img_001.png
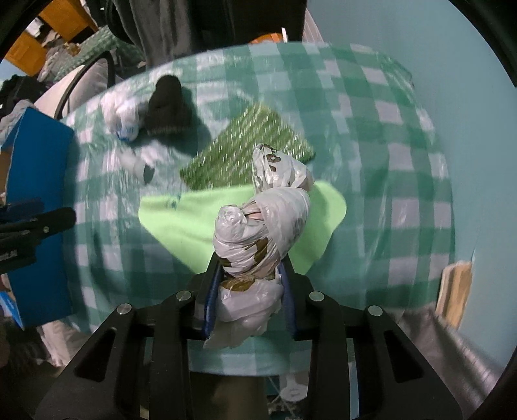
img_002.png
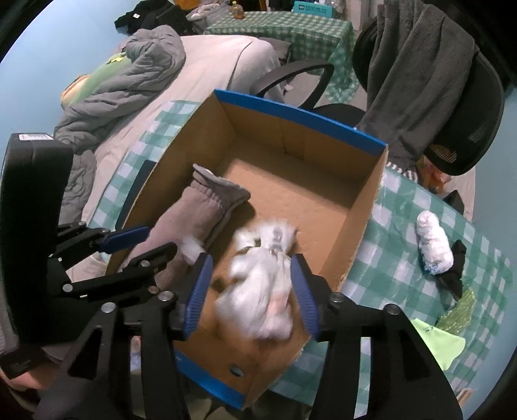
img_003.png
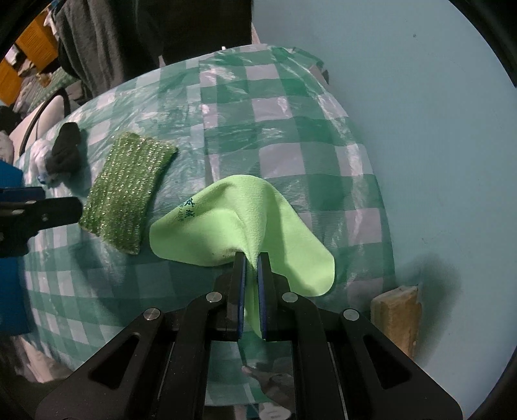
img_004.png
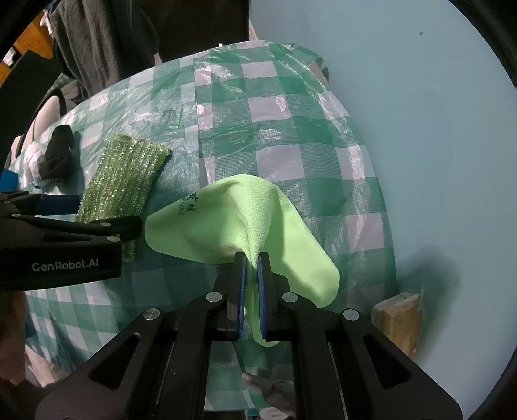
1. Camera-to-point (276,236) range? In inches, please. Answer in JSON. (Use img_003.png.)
{"estimate_in": 5.0}
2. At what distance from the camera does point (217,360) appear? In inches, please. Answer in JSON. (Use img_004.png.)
{"estimate_in": 4.9}
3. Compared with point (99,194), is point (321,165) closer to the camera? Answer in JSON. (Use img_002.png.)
{"estimate": true}
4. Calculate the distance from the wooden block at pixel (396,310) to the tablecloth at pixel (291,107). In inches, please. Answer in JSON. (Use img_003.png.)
{"estimate_in": 7.6}
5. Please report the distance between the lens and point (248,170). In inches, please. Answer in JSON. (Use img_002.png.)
{"estimate_in": 12.1}
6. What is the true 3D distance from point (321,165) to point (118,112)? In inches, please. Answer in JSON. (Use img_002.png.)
{"estimate_in": 39.4}
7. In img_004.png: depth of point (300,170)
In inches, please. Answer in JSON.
{"estimate_in": 5.9}
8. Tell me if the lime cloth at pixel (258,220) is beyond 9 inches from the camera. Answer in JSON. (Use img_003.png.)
{"estimate": false}
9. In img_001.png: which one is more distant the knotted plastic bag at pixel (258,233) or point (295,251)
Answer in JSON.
{"estimate": "point (295,251)"}
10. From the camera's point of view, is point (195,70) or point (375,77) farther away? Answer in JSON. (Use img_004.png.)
{"estimate": "point (195,70)"}
